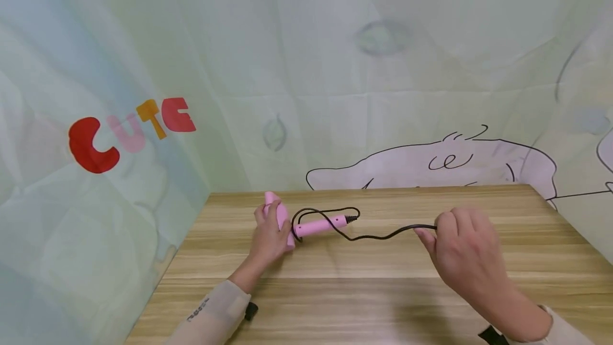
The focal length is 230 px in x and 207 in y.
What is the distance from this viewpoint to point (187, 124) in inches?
23.22

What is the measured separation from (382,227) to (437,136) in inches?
11.81

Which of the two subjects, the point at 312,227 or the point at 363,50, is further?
the point at 312,227

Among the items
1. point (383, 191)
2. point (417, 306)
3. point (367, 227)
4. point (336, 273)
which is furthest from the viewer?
point (383, 191)

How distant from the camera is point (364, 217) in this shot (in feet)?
2.123

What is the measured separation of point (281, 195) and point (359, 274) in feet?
1.159

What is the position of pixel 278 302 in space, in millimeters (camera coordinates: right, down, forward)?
(-77, 298, 483)

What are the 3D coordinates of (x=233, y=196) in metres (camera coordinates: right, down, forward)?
(-0.264, 0.086, 0.749)

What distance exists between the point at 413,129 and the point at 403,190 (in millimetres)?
220

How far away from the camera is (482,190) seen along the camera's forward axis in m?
0.687

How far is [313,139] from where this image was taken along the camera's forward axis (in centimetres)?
61.7

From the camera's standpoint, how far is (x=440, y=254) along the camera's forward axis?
1.041ft

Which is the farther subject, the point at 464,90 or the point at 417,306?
the point at 464,90

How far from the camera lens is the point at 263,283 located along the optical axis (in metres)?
0.521

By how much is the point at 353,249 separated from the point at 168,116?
0.570m

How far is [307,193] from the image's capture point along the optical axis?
0.746 metres

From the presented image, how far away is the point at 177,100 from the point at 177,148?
13.0 centimetres

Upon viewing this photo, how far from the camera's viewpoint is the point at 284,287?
509 millimetres

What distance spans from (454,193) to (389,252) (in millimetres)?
305

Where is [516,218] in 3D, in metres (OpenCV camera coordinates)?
(0.518, 0.130, 0.605)

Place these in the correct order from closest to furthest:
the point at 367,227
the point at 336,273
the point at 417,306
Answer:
1. the point at 417,306
2. the point at 336,273
3. the point at 367,227

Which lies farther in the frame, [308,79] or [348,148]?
[348,148]

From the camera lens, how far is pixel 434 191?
69.7 cm
